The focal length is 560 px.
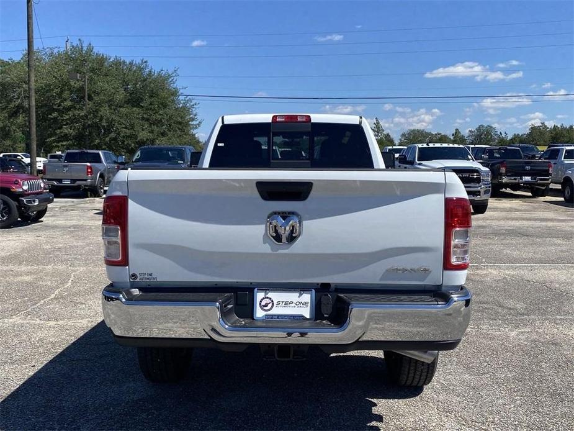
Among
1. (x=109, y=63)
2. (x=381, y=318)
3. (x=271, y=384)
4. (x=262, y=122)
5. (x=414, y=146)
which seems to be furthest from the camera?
(x=109, y=63)

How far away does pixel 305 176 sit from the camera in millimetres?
3164

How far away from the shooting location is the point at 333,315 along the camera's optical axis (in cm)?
321

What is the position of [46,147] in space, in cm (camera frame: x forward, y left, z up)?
(3950, 1685, 477)

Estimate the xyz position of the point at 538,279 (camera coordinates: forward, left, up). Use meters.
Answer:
(7.79, -3.49, -0.89)

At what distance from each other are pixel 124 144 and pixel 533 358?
37.5 metres

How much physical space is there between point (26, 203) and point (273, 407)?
413 inches

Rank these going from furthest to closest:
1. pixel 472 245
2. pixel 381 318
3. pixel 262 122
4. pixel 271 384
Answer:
1. pixel 472 245
2. pixel 262 122
3. pixel 271 384
4. pixel 381 318

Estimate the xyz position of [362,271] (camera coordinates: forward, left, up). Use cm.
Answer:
(318, -43, -31)

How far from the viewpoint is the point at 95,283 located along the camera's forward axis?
7.30 metres

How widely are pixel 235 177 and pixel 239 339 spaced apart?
0.90 m

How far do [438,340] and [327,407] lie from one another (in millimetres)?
1039

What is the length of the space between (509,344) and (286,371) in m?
2.09

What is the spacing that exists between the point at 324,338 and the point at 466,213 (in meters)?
1.06

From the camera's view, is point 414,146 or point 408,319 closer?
point 408,319

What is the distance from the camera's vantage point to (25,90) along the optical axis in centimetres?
4303

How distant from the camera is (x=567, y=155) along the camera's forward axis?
23.4m

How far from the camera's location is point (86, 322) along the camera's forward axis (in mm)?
5684

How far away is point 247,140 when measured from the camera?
5.41 meters

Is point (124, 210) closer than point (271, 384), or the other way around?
point (124, 210)

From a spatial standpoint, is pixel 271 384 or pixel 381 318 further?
pixel 271 384

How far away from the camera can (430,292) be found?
3.21 m

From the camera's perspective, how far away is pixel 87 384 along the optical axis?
4.13 metres
